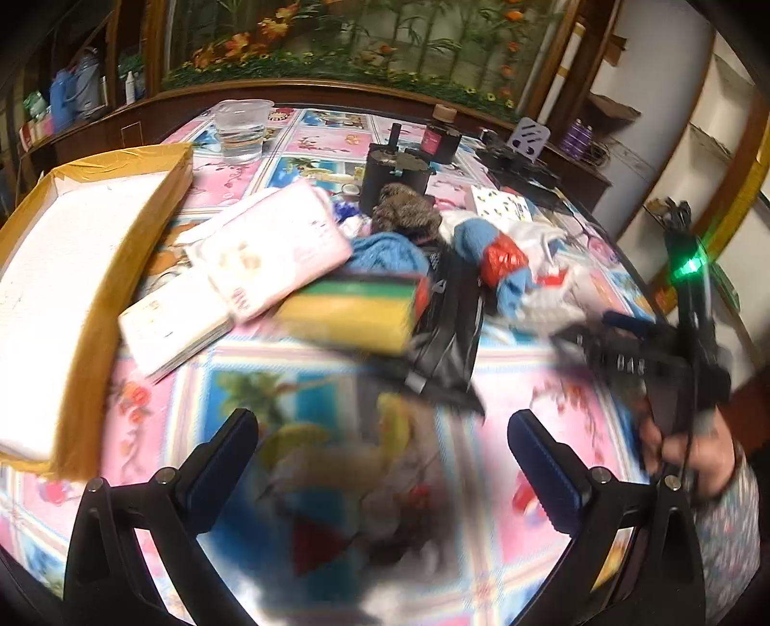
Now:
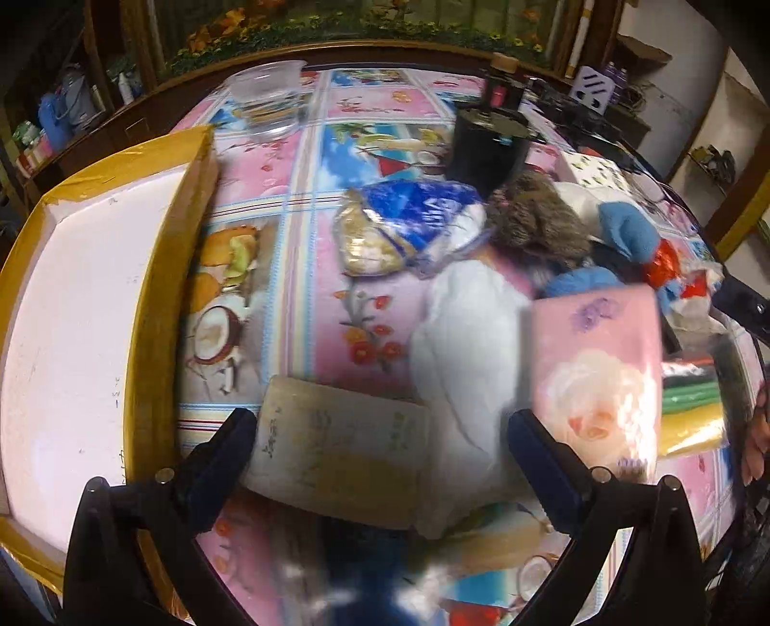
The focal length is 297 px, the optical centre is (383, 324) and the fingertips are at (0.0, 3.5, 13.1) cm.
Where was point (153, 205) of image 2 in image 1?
[136, 198]
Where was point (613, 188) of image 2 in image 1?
[512, 218]
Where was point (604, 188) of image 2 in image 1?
[502, 218]
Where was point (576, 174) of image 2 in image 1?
[478, 205]
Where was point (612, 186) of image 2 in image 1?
[512, 217]
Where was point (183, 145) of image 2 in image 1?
[169, 156]
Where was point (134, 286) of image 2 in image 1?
[110, 250]
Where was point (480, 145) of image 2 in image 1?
[378, 177]
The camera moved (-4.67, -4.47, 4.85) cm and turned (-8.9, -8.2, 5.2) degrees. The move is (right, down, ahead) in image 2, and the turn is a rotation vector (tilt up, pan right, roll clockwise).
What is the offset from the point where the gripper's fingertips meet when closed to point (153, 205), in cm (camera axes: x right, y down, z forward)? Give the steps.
In image 1: (136, 198)
Lens distortion: too large to triangulate
Estimated depth ≈ 16.7 cm
Right of the camera ≈ -18.1 cm
Down from the camera ≈ -9.3 cm
Offset = (right, down, depth) − fingertips = (-18.1, -9.3, 16.7) − (0.0, 3.5, 13.1) = (-18.1, -12.8, 3.6) cm
Is that point where the fingertips would close? no
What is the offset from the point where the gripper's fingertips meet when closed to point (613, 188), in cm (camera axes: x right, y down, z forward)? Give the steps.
In image 1: (512, 218)
Lens distortion: too large to triangulate
Estimated depth ≈ 18.6 cm
Right of the camera ≈ 20.8 cm
Down from the camera ≈ -12.3 cm
Offset = (right, down, depth) − fingertips = (20.8, -12.3, 18.6) − (0.0, 3.5, 13.1) = (20.8, -15.8, 5.5) cm
Is that point where the fingertips would close? no
